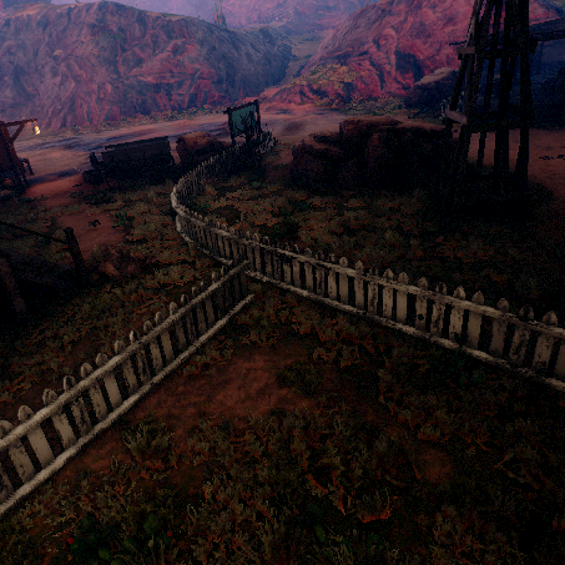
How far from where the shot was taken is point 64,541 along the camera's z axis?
4.08m

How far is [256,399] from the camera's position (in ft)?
18.3

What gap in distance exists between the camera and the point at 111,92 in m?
39.1

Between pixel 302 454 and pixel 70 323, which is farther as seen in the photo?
pixel 70 323

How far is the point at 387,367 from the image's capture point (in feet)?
19.4

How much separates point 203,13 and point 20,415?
82096 millimetres

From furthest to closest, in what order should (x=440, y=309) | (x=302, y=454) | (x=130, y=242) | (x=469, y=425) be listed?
(x=130, y=242), (x=440, y=309), (x=469, y=425), (x=302, y=454)

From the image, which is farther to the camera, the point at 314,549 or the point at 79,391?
the point at 79,391

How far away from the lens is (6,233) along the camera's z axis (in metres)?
12.0

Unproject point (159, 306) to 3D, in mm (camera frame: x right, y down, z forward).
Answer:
(-2432, 449, 7656)

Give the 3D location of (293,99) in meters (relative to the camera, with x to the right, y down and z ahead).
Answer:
(0.92, -16.12, 33.93)

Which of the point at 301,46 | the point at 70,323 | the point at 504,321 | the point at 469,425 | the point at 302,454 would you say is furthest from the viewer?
the point at 301,46

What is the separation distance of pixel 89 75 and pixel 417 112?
3552 centimetres

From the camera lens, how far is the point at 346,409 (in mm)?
5392

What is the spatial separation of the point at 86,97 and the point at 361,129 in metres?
38.4

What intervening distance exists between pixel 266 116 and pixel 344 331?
28195 millimetres

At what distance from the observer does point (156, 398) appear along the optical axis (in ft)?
18.6

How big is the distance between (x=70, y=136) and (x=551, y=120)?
116ft

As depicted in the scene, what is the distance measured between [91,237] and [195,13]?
7637 cm

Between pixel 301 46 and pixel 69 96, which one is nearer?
pixel 69 96

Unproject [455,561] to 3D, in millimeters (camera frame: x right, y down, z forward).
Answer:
(1432, 2334, 3788)

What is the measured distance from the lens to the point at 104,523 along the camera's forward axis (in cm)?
414

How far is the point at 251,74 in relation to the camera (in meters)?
43.6
